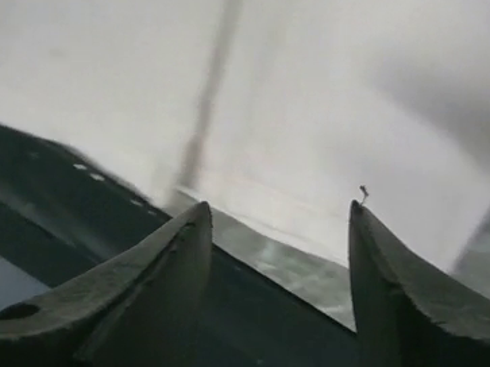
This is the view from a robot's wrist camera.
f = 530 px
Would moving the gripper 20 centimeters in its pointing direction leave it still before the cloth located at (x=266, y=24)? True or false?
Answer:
False.
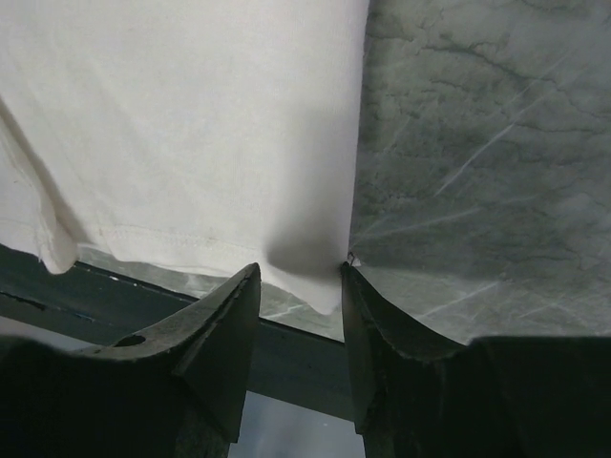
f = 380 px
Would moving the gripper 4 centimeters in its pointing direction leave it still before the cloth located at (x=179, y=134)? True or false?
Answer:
False.
